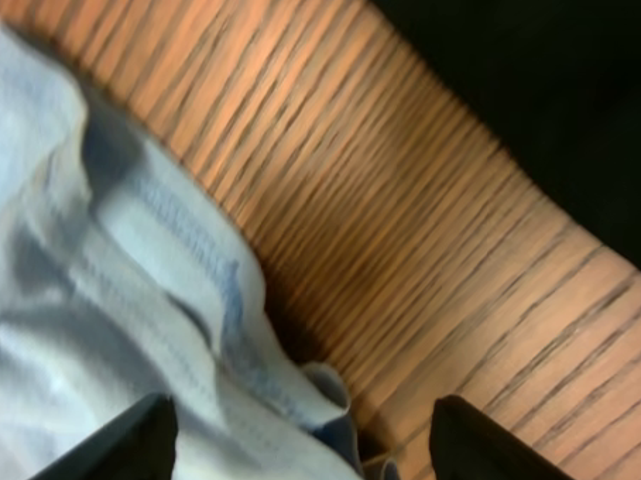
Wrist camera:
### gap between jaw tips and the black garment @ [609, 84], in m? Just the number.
0.098

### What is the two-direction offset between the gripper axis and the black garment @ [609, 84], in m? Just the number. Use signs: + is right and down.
[0.067, -0.063]

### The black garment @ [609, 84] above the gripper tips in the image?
yes

